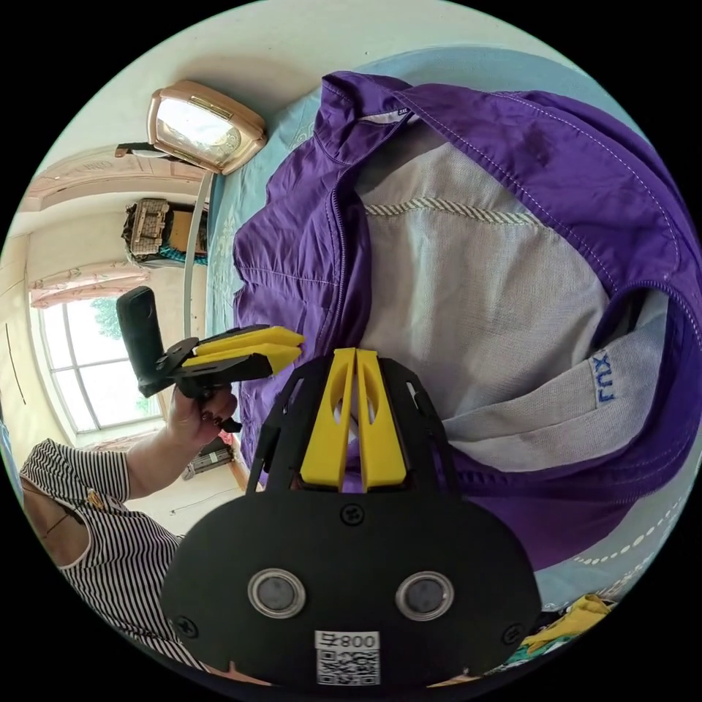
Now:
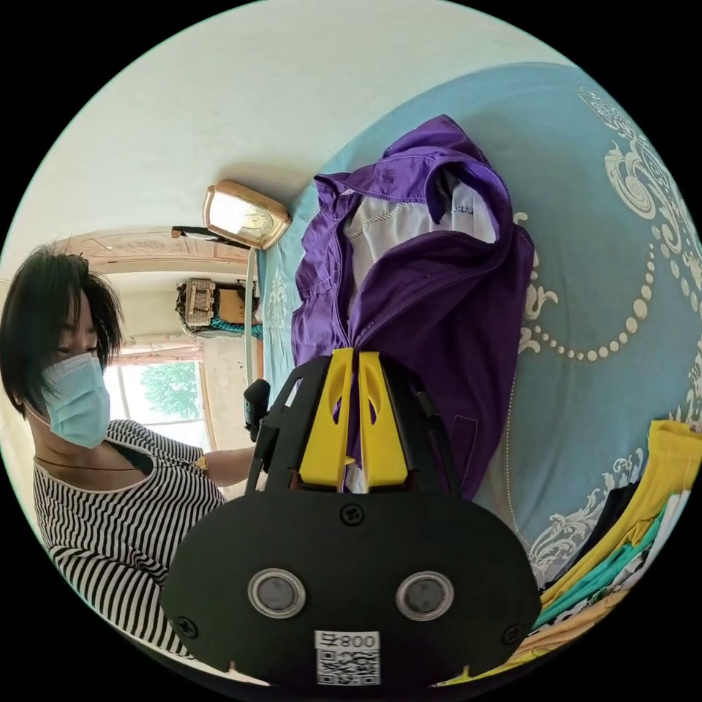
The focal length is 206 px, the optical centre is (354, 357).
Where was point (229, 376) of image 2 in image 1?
[176, 310]
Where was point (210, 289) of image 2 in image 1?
[162, 212]
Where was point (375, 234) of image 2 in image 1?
[437, 246]
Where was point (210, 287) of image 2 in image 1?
[163, 209]
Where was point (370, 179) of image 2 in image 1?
[460, 113]
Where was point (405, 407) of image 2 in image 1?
on the gripper
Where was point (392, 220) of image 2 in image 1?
[491, 237]
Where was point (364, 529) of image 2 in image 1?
on the gripper
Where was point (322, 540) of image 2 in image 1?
on the gripper
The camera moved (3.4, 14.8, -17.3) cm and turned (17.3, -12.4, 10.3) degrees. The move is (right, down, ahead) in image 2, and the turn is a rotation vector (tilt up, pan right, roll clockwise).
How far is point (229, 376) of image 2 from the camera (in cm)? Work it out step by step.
Match in image 1: (176, 310)
Lens distortion: too large to triangulate
Depth by eye: about 223.3 cm
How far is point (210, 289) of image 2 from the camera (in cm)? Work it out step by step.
Match in image 1: (162, 212)
Lens distortion: too large to triangulate
Depth by eye: about 149.7 cm
